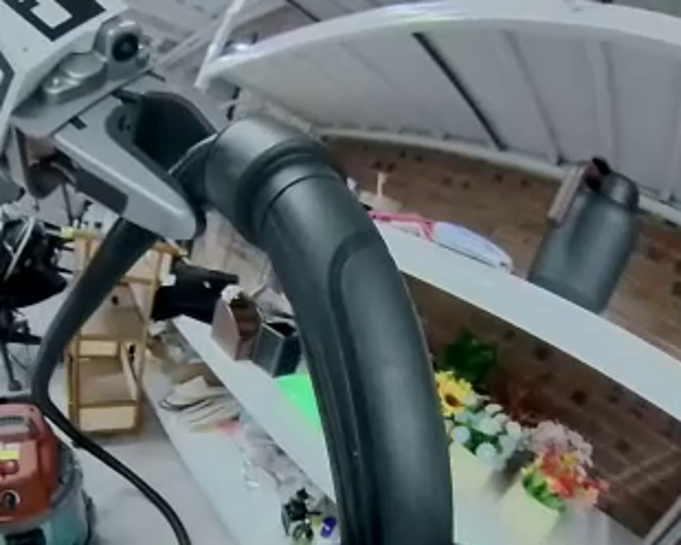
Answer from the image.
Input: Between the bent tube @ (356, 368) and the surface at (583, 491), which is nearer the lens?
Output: The bent tube @ (356, 368).
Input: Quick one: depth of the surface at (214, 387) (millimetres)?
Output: Around 1300 mm.
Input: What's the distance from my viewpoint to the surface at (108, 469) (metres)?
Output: Around 0.955 m.
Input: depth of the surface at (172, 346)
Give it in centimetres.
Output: Around 131.2 cm.
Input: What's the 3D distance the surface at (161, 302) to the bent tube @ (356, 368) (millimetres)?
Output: Around 1185 mm.
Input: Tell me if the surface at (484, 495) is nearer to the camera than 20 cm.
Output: No.
